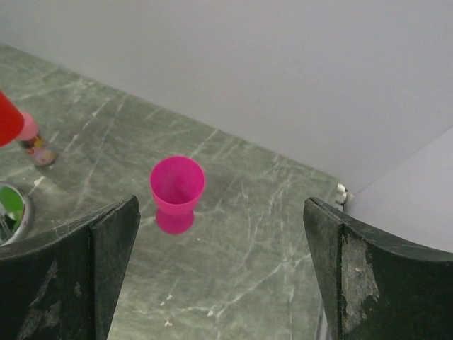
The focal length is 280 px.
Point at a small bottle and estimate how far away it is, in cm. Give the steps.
Pixel: (33, 144)
Endpoints: (21, 147), (40, 135)
Size in pixels = sqrt((40 - 21)^2 + (147 - 135)^2) = 22 px
Physical size: about 3.8 cm
Depth = focal length * physical size / size in pixels = 280 * 3.8 / 22 = 48.4 cm
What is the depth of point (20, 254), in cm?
6.7
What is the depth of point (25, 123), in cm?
46.1
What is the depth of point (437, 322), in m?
0.061
